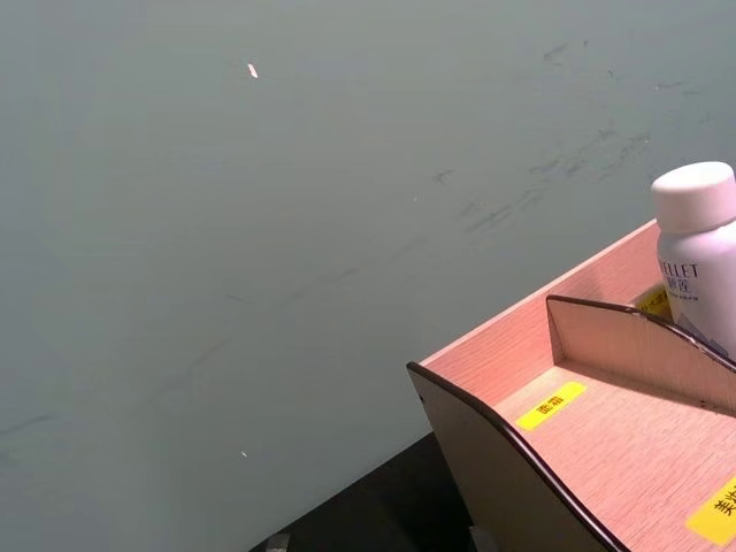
Report the depth value at the spot at (225, 296). Round it. -> 14 inches
At what distance from the camera does the spot at (391, 304) appear? Round it. -> 16 inches
is the camera less than 5.3 inches away from the spot at (176, 201)
Answer yes or no. -> No
Where along the depth axis is the spot at (389, 100), counting from the camera? Round it. -> 15 inches
Q: distance between the spot at (138, 401) and the spot at (176, 201)? Round it. -> 6 inches
Camera-to-spot at (240, 82) range? Round it. -> 13 inches
